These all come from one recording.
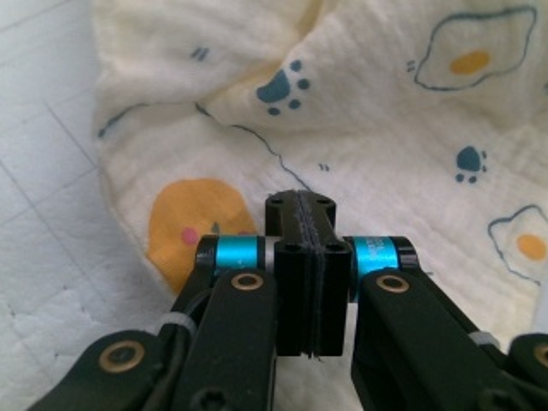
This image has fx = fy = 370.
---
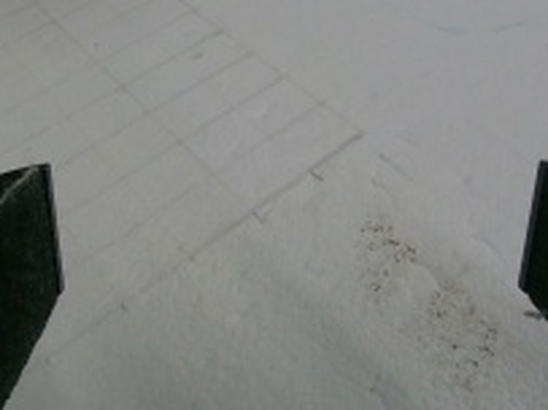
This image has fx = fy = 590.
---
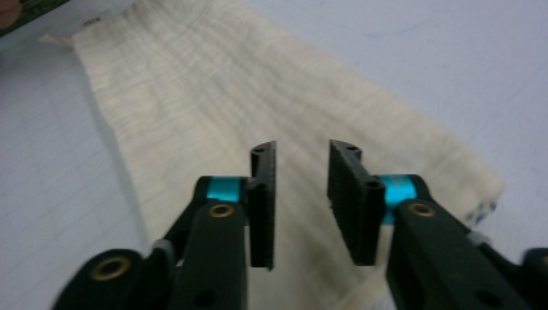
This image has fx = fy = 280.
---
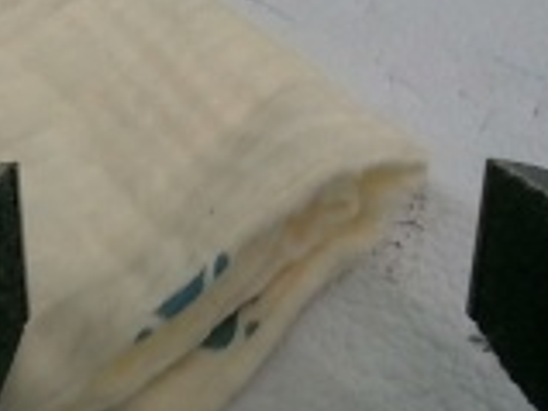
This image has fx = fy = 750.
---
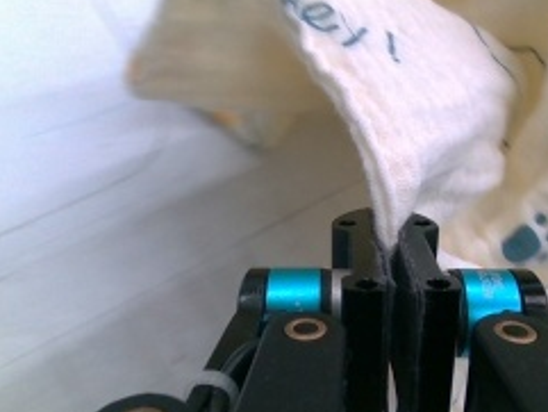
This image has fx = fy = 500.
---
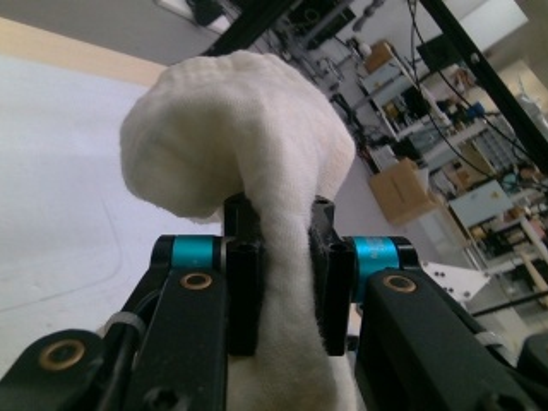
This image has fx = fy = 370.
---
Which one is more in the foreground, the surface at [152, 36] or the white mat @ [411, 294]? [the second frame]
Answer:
The white mat @ [411, 294]
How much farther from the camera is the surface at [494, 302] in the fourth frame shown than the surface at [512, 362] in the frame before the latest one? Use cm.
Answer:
3.8 cm
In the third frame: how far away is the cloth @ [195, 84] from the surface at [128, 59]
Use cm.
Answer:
8.1 cm
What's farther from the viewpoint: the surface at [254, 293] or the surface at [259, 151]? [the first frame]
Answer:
The surface at [259, 151]
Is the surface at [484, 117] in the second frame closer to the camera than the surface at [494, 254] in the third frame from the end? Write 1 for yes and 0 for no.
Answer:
0
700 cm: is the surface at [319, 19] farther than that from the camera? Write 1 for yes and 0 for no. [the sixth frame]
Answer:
0
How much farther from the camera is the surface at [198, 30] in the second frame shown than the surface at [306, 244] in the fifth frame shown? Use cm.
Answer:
6.9 cm
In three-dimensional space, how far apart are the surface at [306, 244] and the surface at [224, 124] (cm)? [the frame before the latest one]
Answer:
5.2 cm
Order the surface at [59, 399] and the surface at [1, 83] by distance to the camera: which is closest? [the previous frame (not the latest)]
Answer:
The surface at [59, 399]
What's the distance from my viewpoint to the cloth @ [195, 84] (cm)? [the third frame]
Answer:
20.3 cm
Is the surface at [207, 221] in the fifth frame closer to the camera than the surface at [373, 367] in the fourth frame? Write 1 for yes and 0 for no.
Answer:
0
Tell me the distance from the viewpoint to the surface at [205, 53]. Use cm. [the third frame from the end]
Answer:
12.6 cm
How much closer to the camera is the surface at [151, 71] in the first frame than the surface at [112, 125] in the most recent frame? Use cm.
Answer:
28.5 cm
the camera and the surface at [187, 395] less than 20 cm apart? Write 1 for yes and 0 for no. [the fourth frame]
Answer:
1
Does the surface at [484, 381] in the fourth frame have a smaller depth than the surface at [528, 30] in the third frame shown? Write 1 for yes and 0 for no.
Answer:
1
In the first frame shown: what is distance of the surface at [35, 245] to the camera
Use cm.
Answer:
9.6 cm
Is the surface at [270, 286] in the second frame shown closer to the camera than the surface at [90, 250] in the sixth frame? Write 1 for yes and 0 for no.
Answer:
1
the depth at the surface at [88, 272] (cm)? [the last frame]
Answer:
28.2 cm
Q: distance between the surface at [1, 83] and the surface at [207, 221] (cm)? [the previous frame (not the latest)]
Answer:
7.4 cm
